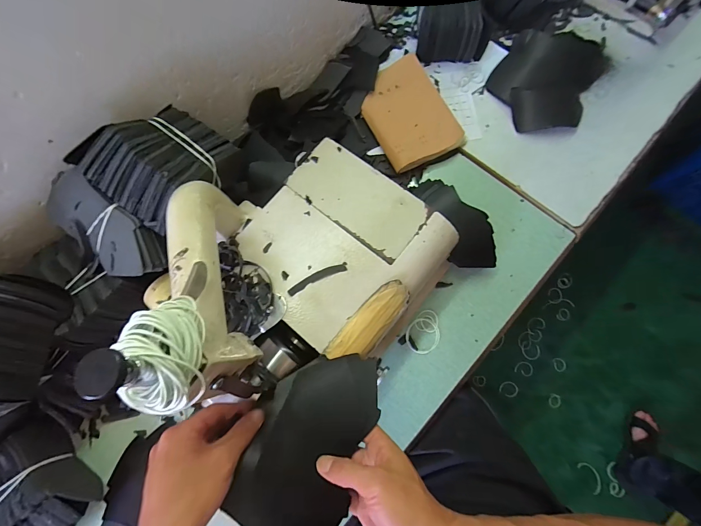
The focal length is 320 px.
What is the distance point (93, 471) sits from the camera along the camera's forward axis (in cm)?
48.3

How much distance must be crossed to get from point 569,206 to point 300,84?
1.781 ft

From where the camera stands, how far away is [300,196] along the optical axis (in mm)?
414

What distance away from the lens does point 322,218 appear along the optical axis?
1.324ft

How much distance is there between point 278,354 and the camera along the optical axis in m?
0.38

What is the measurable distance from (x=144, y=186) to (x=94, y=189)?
59mm

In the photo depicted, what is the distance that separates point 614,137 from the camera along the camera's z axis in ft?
1.90

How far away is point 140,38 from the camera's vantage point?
36.6 centimetres

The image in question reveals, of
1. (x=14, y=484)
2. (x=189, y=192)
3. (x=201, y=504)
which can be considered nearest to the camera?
(x=201, y=504)

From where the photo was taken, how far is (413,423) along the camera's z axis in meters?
0.47

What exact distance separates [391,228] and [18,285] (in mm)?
418

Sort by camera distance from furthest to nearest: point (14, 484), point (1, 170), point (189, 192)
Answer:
point (14, 484)
point (1, 170)
point (189, 192)

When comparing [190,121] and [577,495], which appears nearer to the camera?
[190,121]

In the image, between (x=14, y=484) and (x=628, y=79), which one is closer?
(x=14, y=484)

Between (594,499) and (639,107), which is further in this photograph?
(594,499)

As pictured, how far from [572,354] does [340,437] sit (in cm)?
130.1

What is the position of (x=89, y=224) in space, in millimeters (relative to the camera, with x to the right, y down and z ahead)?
(-309, -46, 378)

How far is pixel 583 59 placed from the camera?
2.002 ft

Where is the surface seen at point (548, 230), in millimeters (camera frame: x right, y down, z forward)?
(333, -55, 532)

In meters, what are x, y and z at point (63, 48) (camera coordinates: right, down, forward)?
(-0.288, -0.215, 0.319)

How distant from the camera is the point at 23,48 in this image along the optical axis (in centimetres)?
29.8

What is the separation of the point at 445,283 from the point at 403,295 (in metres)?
0.17

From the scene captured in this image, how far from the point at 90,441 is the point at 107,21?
22.32 inches
